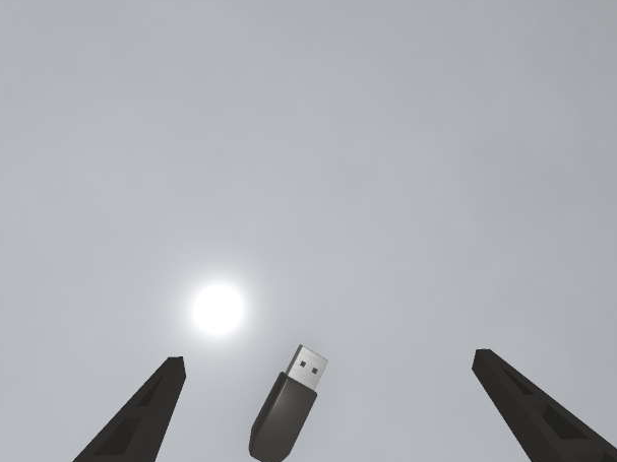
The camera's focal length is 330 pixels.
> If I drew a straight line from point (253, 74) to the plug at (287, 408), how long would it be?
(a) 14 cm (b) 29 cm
(a)
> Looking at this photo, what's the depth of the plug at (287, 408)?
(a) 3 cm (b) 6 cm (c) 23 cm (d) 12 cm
(d)
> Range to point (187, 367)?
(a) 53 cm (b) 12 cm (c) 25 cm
(b)
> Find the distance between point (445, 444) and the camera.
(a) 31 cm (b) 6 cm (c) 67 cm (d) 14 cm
(d)
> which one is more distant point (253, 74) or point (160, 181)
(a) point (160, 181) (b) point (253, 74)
(b)
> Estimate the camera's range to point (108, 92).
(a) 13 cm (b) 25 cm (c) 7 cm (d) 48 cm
(a)
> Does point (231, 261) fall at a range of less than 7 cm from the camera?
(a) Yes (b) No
(b)
